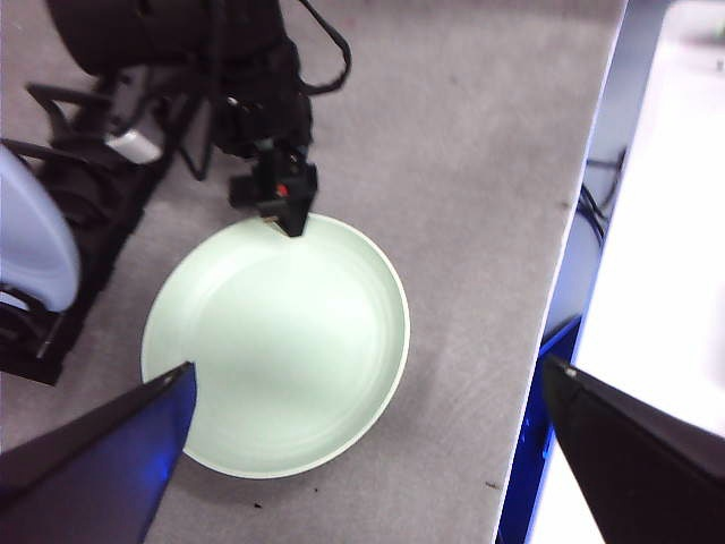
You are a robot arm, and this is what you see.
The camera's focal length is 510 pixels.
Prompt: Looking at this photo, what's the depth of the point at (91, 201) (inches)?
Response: 17.6 inches

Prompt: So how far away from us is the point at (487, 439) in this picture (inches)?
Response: 13.8 inches

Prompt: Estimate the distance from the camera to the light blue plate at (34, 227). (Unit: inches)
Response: 13.6 inches

